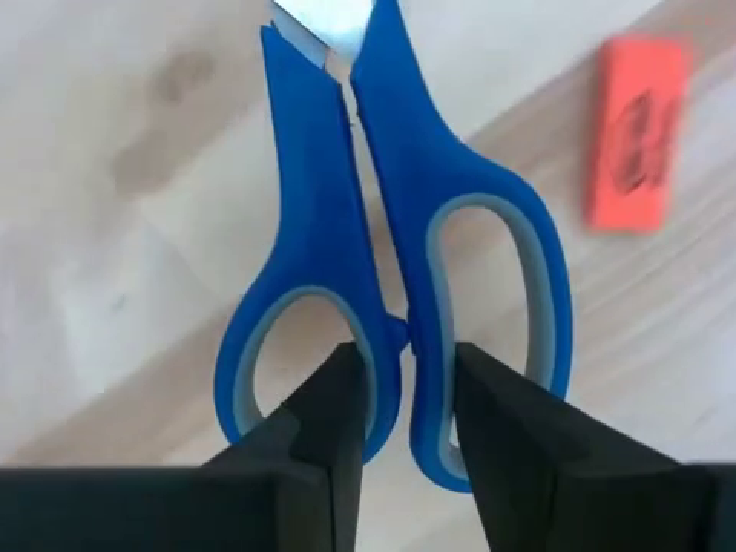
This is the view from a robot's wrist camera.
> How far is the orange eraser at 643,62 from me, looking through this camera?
13.3cm or so.
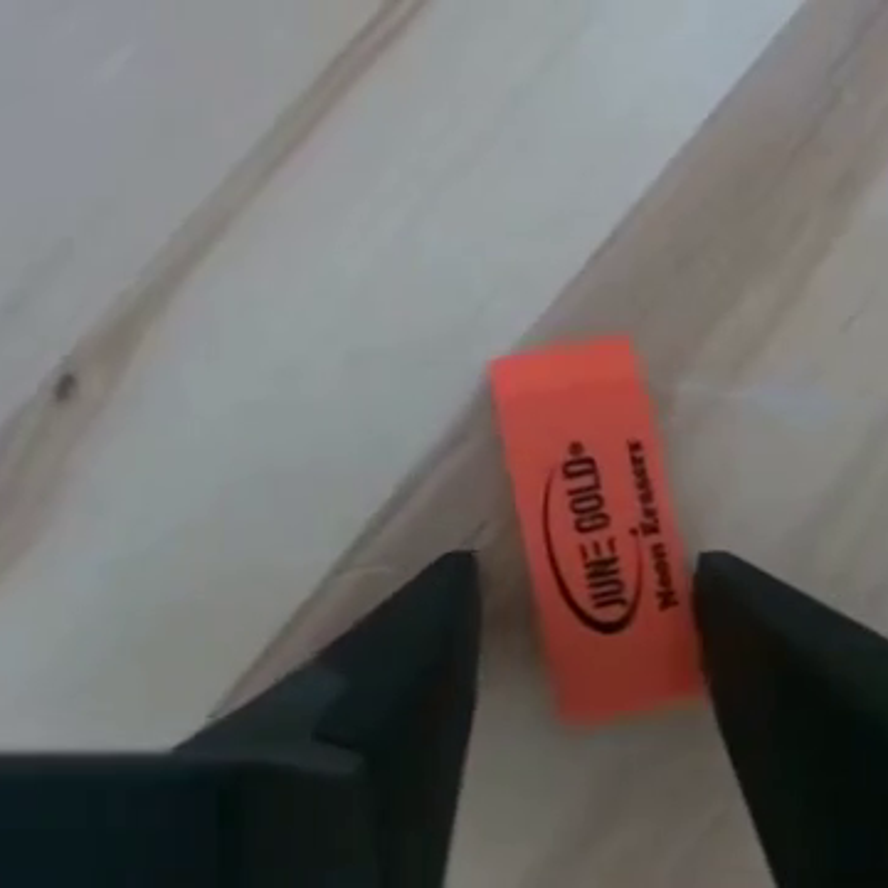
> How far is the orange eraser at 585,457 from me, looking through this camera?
10.2cm or so.
